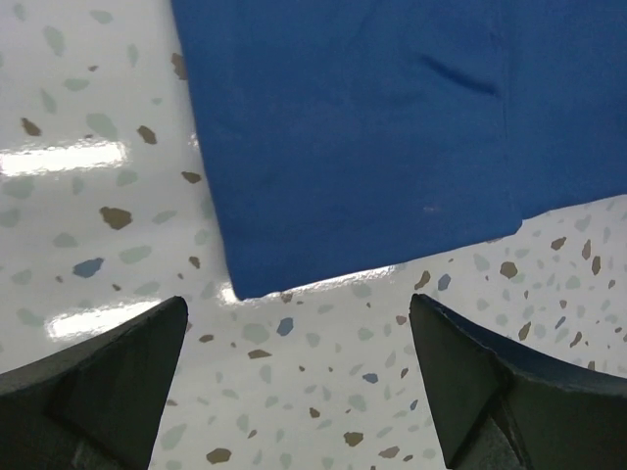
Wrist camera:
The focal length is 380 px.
How far into the scene is the spot at pixel [409, 339], counting from the camera? No need to be exact.
0.34 meters.
Determine the distance from the spot at pixel [282, 188] to the spot at [353, 128]. No need to be exact.
0.07 meters.
Could you estimate how far the spot at pixel [499, 313] is from the camera? No need to be exact.
0.36 meters.
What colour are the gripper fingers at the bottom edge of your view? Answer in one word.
Black
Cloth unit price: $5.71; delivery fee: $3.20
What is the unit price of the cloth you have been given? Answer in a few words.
$5.71
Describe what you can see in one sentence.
A blue cloth lies on a shiny white speckled surface, with two dark gripper fingers reaching in from the bottom corners.
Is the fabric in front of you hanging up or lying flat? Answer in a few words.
Lying flat
